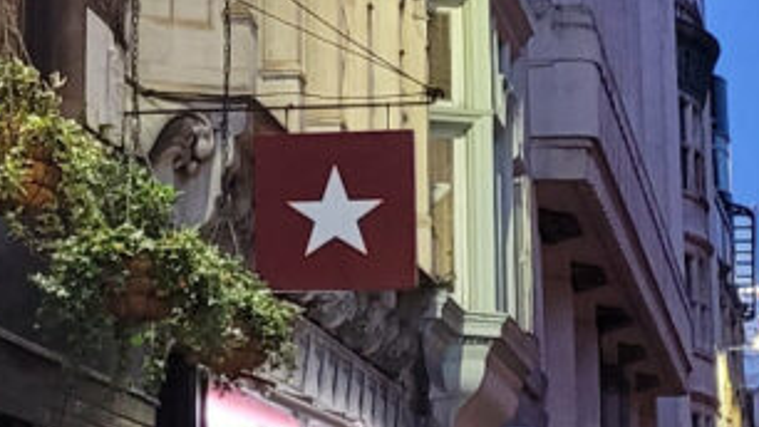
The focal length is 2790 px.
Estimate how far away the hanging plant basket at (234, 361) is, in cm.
1421.9
